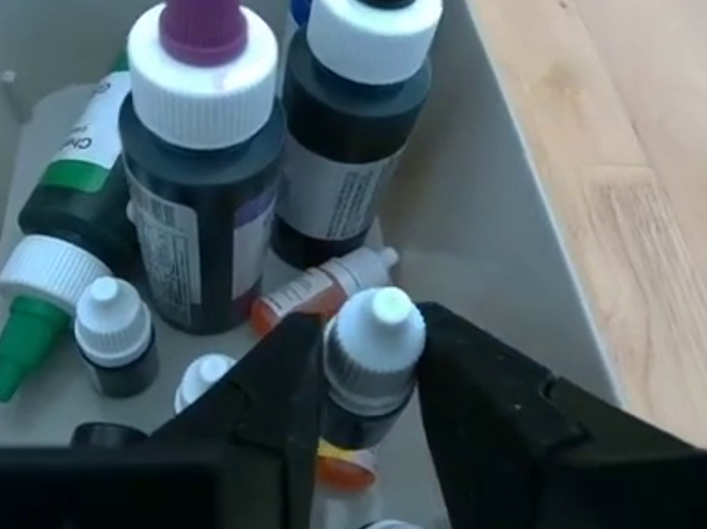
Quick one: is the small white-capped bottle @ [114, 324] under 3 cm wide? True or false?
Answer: true
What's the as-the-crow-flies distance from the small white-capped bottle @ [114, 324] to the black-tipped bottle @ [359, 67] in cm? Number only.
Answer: 7.8
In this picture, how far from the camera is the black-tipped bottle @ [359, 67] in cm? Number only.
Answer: 12.5
